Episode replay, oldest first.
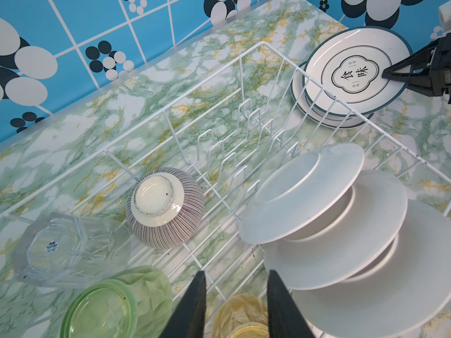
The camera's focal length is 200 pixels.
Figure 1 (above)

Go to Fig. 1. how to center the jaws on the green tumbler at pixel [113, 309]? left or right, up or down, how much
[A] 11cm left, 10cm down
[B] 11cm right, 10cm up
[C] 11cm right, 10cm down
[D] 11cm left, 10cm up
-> A
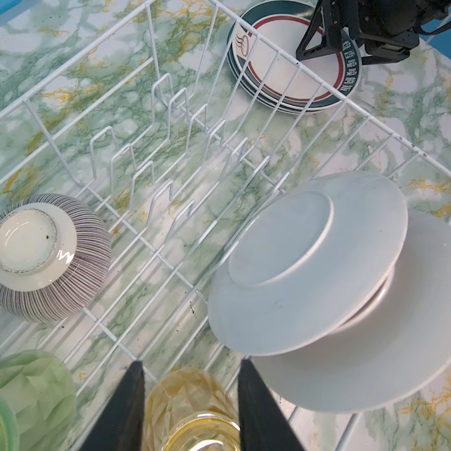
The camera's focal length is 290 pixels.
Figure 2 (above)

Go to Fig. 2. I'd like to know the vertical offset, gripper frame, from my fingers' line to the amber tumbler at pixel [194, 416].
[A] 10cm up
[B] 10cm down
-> B
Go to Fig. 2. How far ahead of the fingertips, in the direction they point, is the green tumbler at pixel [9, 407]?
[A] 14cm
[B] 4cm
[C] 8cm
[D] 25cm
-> B
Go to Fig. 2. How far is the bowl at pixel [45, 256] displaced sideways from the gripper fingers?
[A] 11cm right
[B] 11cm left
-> B
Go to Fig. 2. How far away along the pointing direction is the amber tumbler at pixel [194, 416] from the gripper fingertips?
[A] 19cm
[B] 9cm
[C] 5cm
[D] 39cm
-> C
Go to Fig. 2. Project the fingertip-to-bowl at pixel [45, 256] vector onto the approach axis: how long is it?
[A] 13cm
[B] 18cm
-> A
